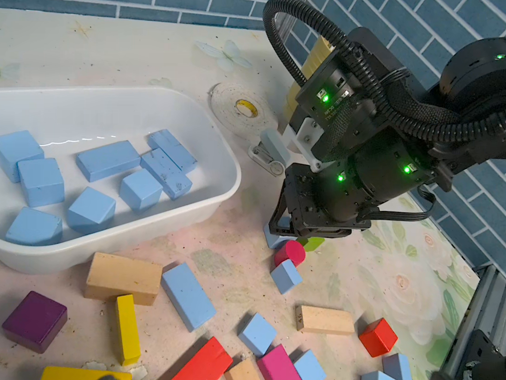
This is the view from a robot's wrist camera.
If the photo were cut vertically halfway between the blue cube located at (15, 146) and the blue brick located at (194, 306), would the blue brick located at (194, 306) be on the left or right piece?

Right

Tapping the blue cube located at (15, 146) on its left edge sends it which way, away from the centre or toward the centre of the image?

Toward the centre

